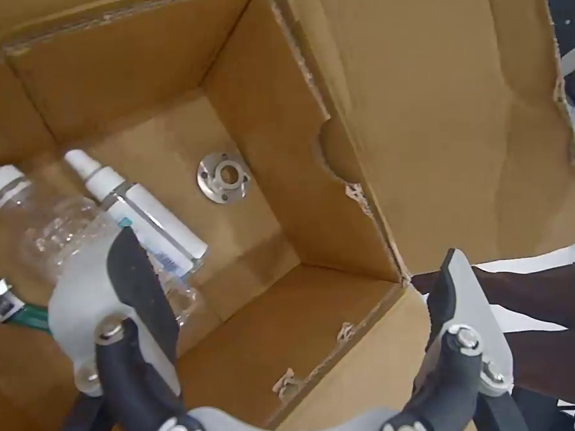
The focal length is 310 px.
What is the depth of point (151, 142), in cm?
28.9
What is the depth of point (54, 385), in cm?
25.0
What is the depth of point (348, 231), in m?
0.270
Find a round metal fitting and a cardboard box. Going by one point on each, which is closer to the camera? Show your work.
Round metal fitting: at (223, 176), depth: about 32.5 cm
Cardboard box: at (175, 6), depth: about 17.5 cm
Depths: 17.5 < 32.5
Closer: cardboard box
